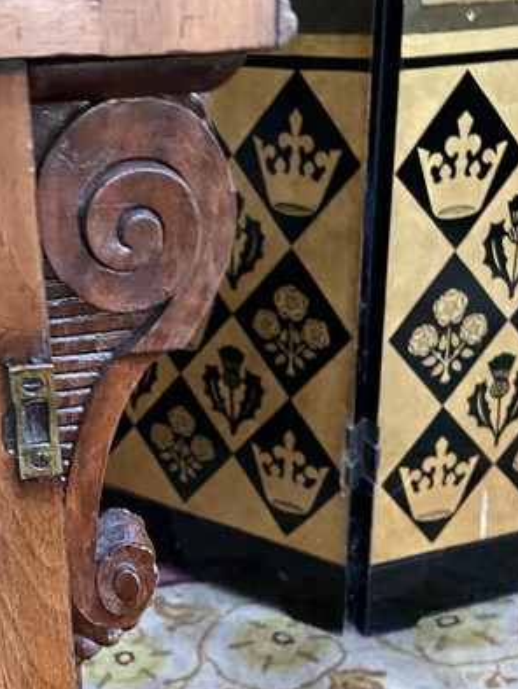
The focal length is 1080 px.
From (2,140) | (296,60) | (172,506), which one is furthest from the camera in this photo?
(172,506)

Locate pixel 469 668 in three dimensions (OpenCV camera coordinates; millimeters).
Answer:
(235, 362, 1205)

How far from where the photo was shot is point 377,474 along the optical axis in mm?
1178

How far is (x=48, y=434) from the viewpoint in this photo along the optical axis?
446 mm

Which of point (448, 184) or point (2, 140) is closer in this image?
point (2, 140)

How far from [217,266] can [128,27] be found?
0.11 m

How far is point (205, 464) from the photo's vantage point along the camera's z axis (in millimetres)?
1300

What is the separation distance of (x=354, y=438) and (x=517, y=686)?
1.06 feet

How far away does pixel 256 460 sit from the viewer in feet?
4.11

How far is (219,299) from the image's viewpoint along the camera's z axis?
1.24m

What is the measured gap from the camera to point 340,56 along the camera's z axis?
3.50ft

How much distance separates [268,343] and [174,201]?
78 centimetres

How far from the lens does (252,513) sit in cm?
128

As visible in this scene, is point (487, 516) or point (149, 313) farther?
point (487, 516)

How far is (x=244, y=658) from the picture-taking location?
1.21 meters

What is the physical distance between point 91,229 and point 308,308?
29.3 inches

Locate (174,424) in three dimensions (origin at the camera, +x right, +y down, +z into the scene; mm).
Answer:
(-103, 97, 1308)

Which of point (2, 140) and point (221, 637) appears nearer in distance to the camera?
point (2, 140)

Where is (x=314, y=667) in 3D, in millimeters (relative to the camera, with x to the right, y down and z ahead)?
(62, 363, 1200)

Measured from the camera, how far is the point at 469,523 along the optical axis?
1.27m

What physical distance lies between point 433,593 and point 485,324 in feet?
1.09

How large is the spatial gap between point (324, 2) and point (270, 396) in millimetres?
415

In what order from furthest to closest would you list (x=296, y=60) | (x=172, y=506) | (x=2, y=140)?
(x=172, y=506) > (x=296, y=60) > (x=2, y=140)
